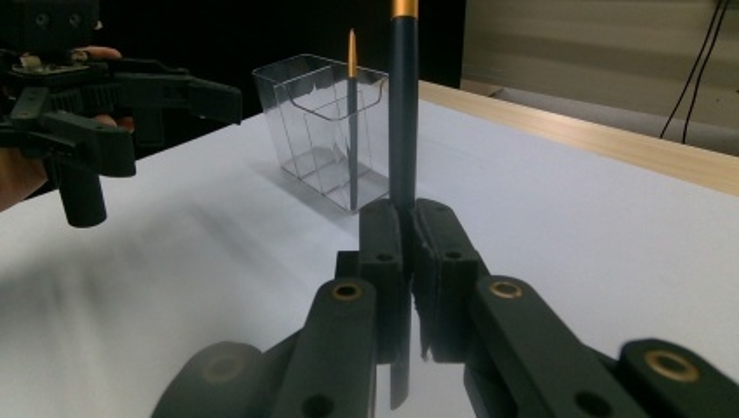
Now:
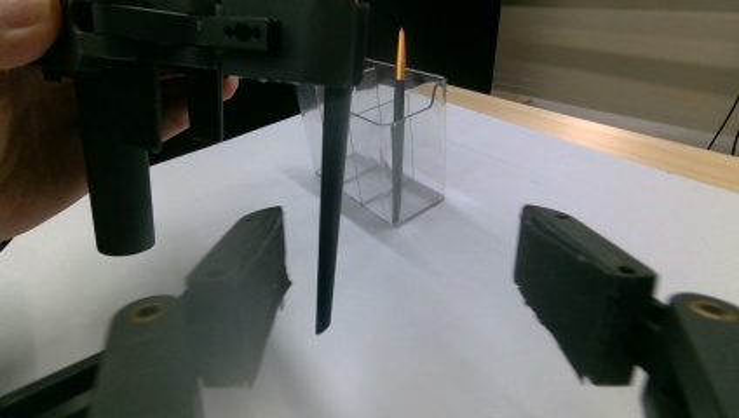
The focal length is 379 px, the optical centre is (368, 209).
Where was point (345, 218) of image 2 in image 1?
[308, 208]
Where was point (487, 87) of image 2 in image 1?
[456, 80]
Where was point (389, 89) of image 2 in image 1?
[343, 86]
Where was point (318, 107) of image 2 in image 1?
[278, 105]
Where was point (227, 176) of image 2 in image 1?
[196, 173]
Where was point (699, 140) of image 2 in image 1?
[655, 124]
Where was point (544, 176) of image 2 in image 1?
[492, 163]
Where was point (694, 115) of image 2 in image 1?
[651, 101]
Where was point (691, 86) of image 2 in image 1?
[647, 73]
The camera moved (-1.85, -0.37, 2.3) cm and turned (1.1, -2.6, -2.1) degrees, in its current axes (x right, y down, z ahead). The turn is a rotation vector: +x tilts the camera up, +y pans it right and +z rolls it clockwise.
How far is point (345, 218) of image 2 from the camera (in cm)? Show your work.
Same point in image 1: (308, 208)
Lens distortion: small
With the camera's turn undone = (308, 208) rotated by (-1.1, 2.6, 2.1) degrees = (325, 213)
Parallax in x = 325 - 345 = -20 px
Pixels from centre = 325 - 368 = -43 px
Depth = (focal length × move right - pixels from centre × move ahead) / parallax = (379 × (-1.85) - (-43) × 2.3) / (-20) = (-701.15 - (-98.9)) / (-20) = -602.25 / (-20) = 30.1 cm
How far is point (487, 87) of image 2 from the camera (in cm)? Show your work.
Same point in image 1: (456, 80)
Lens distortion: small
With the camera's turn undone = (456, 80) rotated by (-1.1, 2.6, 2.1) degrees = (478, 90)
Parallax in x = 478 - 487 = -9 px, too small to triangulate
Depth by eye ≈ 130.8 cm
